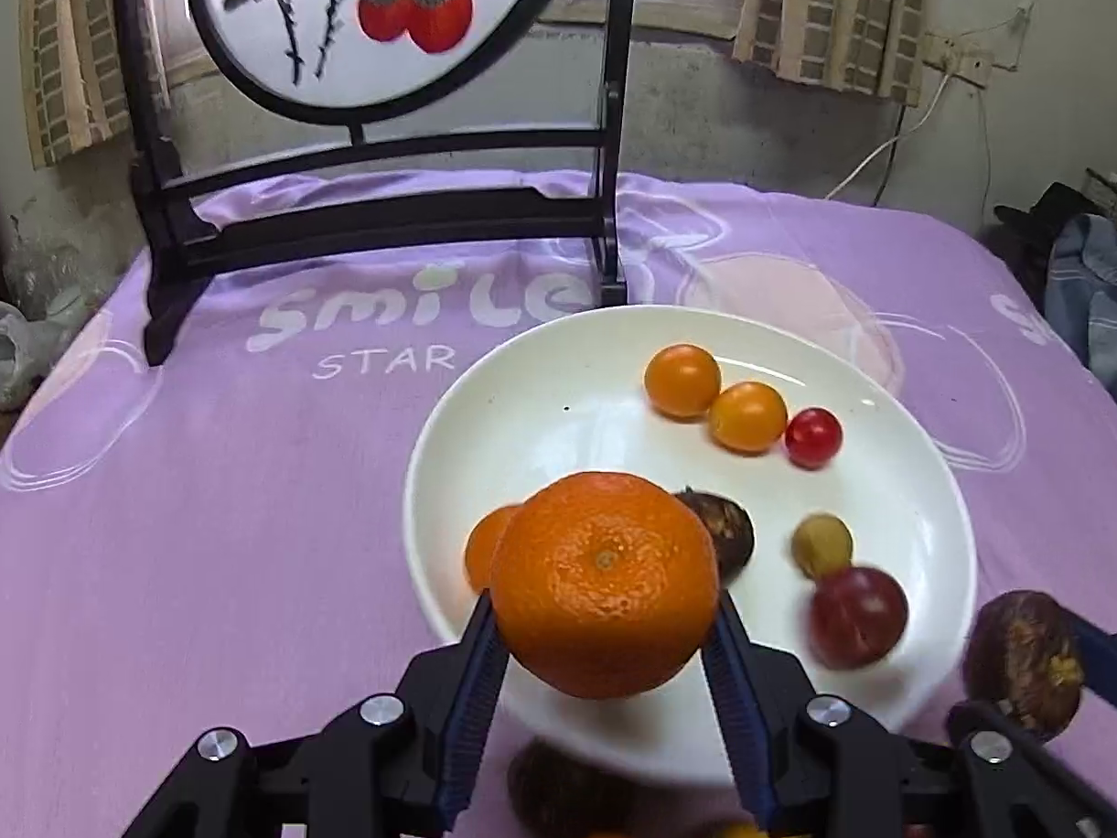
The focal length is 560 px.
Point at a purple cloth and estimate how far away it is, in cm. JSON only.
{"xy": [181, 551], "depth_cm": 21.8}
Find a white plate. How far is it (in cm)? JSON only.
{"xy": [553, 402], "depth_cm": 29.1}
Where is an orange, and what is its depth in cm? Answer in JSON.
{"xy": [603, 584], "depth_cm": 9.4}
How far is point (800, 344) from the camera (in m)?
0.307
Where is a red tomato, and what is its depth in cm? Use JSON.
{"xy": [811, 439], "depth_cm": 26.4}
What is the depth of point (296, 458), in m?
0.260
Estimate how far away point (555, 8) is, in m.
0.690
